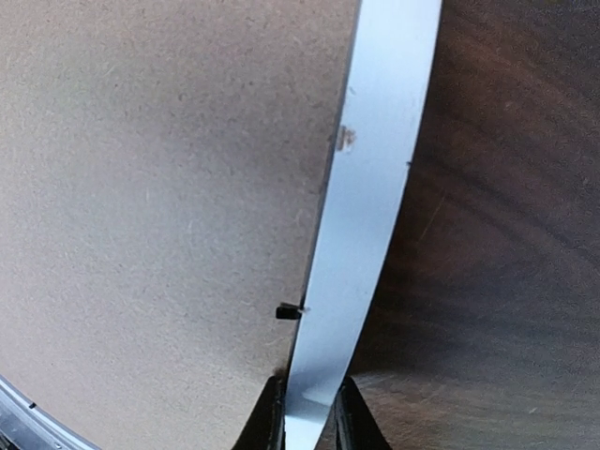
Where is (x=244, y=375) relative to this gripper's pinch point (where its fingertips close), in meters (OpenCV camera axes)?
(-0.023, -0.002, 0.008)

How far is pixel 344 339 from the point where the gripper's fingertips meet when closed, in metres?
0.027

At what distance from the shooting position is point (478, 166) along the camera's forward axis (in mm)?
69

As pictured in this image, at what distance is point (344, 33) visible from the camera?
6.2cm

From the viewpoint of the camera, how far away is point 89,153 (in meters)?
0.081

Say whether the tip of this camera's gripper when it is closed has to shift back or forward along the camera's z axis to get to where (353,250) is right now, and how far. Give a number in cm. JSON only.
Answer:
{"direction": "back", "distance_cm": 1.9}

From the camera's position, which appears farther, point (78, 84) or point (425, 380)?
point (425, 380)

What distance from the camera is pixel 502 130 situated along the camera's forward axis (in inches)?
2.57

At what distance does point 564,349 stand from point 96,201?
16.9 centimetres

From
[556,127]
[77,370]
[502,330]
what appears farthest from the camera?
[77,370]

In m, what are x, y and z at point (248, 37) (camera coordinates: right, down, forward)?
(-0.013, -0.043, 0.065)

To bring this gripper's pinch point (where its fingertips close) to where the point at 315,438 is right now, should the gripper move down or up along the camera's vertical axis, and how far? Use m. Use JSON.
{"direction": "down", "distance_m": 0.024}

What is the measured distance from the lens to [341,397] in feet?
0.260

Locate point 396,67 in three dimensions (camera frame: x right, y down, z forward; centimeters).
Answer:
(1.9, -3.3, 6.0)

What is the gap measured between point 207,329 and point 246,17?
0.295 feet

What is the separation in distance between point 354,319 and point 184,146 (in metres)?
0.062

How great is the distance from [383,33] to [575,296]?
97 mm

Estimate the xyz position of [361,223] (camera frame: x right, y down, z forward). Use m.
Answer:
(0.013, 0.000, 0.071)

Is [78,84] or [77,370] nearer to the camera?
[78,84]

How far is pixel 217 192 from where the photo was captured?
0.259ft

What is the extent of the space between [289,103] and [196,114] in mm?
24

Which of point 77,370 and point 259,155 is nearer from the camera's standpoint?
point 259,155

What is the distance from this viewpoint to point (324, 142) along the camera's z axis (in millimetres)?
72

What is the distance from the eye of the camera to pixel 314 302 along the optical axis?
79 mm

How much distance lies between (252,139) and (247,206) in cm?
1.7

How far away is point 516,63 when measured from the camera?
5.9cm

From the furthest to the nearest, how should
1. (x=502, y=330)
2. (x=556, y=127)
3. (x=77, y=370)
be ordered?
(x=77, y=370)
(x=502, y=330)
(x=556, y=127)
